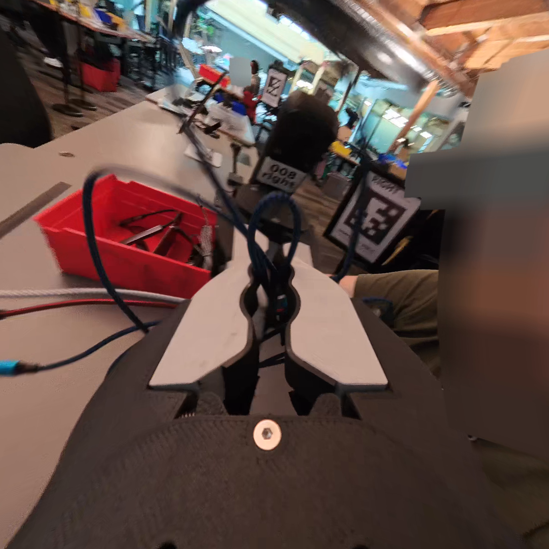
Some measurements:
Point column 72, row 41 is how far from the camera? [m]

2.82 meters

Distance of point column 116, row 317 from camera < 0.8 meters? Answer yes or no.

Yes

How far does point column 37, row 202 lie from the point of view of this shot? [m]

0.47 meters

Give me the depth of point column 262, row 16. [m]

4.77 meters

